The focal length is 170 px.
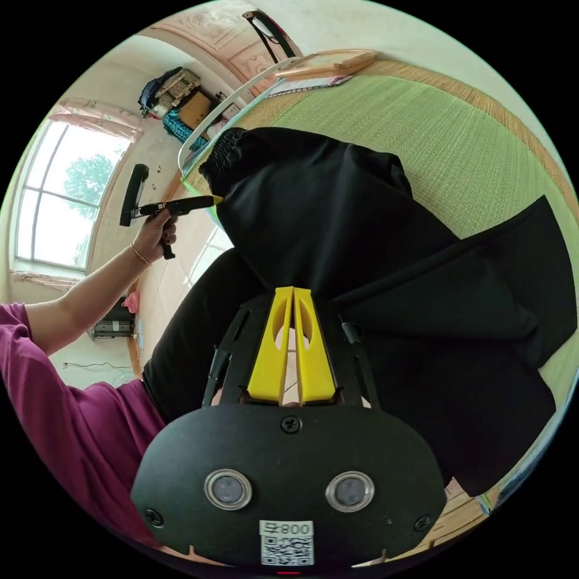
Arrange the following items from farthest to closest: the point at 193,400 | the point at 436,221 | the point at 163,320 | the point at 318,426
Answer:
the point at 163,320
the point at 193,400
the point at 436,221
the point at 318,426

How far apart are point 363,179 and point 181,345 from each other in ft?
1.282

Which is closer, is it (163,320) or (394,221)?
(394,221)

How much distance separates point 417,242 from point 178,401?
1.454 feet

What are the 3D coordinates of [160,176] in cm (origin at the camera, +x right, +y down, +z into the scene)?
(-219.9, -198.5, 189.1)

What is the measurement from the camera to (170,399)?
0.221 metres

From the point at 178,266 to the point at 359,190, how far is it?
6.808 ft

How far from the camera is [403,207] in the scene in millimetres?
167

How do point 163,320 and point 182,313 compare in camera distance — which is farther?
point 163,320

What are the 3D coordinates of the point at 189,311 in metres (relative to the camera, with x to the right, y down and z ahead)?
(-0.204, 0.032, 0.298)

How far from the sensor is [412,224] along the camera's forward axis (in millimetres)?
170

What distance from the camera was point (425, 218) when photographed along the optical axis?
0.161 meters

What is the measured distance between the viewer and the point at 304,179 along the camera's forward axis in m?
0.280

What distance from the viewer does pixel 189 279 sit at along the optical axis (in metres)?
1.559

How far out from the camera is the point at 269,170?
0.320m

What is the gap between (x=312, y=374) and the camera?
0.219 feet

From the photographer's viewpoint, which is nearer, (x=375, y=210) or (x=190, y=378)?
(x=375, y=210)

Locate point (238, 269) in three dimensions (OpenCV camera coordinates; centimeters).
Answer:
(-11.1, -5.3, 33.9)

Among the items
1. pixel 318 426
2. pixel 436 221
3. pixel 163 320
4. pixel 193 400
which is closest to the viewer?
pixel 318 426

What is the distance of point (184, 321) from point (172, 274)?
192.5 cm

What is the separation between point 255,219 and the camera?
316 millimetres

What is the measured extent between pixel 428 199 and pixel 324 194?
0.585 ft

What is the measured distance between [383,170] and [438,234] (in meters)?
0.141
